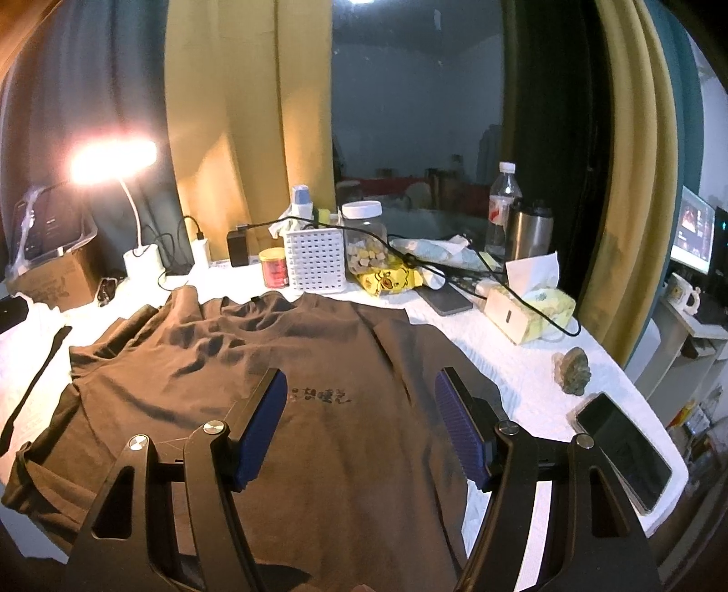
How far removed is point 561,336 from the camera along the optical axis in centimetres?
34.4

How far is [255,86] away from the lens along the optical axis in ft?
1.235

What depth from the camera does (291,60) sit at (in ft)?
1.060

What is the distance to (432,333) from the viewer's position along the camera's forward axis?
34.0cm

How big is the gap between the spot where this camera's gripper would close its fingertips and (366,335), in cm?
21.9

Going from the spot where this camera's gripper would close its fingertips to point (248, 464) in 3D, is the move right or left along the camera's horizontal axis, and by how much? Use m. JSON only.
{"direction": "left", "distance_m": 0.034}

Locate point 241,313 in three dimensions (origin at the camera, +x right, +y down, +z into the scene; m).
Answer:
(-0.185, 0.026, 0.408)

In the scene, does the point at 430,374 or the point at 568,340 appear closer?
the point at 430,374

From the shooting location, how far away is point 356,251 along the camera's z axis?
454mm

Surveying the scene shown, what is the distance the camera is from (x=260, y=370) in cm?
30.7

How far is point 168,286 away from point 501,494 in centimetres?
62.9

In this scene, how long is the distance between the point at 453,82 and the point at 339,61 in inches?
13.73

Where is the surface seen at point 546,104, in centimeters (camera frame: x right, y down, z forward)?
(57.7, -59.9, 57.0)

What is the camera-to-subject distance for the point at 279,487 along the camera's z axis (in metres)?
0.191

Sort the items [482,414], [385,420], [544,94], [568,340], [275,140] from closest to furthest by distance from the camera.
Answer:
[482,414] → [385,420] → [568,340] → [275,140] → [544,94]

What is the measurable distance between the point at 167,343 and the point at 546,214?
2.056ft

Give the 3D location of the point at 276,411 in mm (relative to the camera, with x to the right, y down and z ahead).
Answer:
(-32, 44, 97)

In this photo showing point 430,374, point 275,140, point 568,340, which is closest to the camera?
point 430,374

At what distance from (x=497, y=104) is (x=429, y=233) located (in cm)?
52.2

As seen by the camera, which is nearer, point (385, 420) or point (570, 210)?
point (385, 420)

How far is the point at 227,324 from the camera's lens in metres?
0.368

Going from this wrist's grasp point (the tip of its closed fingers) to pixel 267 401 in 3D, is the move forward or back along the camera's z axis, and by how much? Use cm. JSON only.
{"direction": "back", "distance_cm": 3.8}

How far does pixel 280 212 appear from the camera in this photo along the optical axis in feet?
1.766

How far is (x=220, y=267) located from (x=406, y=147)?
54.6 centimetres

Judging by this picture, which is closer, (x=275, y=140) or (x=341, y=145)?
(x=275, y=140)

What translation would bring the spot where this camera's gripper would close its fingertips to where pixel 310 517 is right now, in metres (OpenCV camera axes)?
(-0.040, 0.135, 0.038)

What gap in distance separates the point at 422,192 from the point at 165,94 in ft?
2.272
